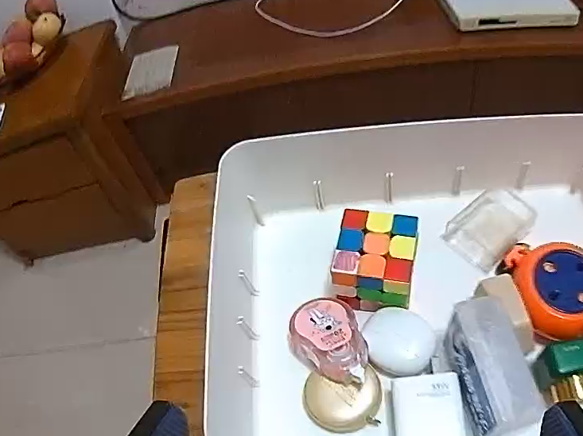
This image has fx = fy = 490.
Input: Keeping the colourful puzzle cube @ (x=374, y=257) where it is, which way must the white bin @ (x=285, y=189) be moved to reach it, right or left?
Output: right
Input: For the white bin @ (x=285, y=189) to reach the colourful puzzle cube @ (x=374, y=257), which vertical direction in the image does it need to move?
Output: down
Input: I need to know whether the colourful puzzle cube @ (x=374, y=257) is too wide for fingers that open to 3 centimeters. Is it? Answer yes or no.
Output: Yes.
